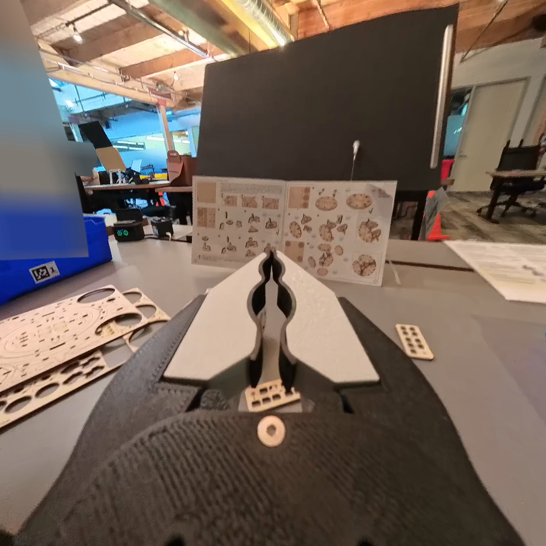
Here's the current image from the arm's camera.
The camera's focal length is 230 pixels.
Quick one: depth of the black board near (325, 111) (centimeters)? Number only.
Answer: 41.3
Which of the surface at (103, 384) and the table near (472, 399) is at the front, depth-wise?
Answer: table near (472, 399)
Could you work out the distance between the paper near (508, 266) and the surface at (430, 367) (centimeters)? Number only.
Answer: 35.0
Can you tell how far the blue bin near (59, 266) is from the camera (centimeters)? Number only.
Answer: 44.9
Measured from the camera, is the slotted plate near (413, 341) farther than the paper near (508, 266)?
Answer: no
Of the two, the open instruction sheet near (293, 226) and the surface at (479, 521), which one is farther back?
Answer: open instruction sheet near (293, 226)
